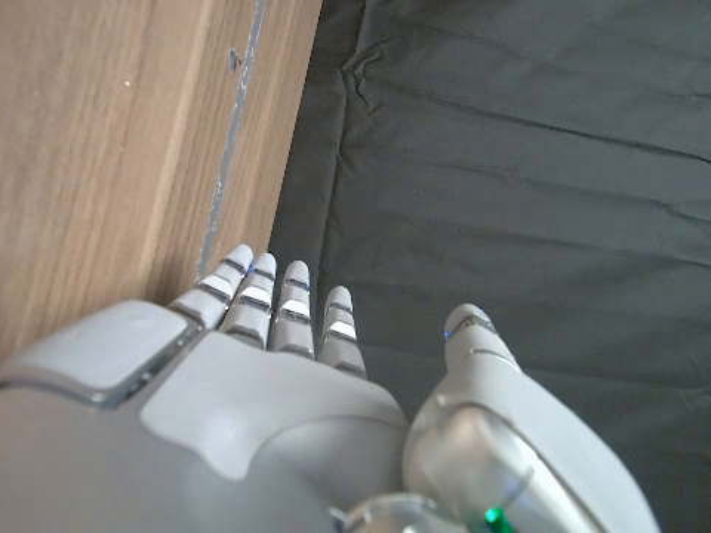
depth from camera for the spot at pixel (65, 320)
Give it in centimeters. Format: JSON -> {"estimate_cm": 11.2}
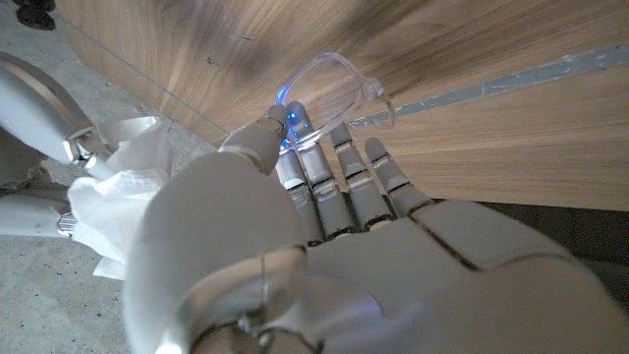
depth from camera for the spot at pixel (107, 95)
Give it in centimeters. Format: JSON -> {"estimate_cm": 67.6}
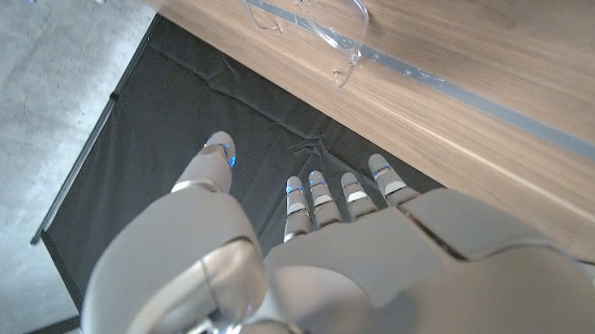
depth from camera for the spot at pixel (531, 50)
Give it in centimeters. Format: JSON -> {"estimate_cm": 14.8}
